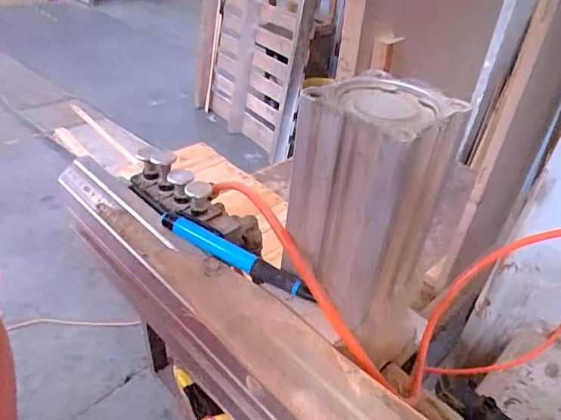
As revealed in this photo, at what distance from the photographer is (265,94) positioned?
234.8cm

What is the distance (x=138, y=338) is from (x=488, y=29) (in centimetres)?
138.4

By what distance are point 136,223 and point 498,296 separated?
687mm

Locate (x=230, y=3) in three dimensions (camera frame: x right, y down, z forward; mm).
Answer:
(-189, -788, 1717)

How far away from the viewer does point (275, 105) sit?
238.0 cm

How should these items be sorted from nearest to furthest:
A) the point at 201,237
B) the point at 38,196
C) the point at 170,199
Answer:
the point at 201,237
the point at 170,199
the point at 38,196

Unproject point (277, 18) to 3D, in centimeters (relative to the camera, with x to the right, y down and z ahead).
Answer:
(-1.4, -76.1, 179.0)

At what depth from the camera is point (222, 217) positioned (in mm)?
326

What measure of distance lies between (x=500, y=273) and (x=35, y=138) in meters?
2.136

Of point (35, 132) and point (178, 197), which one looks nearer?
point (178, 197)

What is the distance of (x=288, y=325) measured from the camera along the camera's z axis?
254mm

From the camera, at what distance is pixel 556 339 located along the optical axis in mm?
699

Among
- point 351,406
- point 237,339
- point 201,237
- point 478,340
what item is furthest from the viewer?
point 478,340

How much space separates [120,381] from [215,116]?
5.249 ft

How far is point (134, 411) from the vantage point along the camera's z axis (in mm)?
1422

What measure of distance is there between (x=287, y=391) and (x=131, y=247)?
0.497 ft

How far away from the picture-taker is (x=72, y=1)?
2.452 m

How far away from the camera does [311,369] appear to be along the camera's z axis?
0.773ft

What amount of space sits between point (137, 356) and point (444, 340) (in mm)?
1013

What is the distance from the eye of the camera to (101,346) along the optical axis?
151.6 cm

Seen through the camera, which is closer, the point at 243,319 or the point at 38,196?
the point at 243,319

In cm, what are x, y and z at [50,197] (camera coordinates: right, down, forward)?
(-101.8, -5.5, 199.3)

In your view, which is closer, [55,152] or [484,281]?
[484,281]
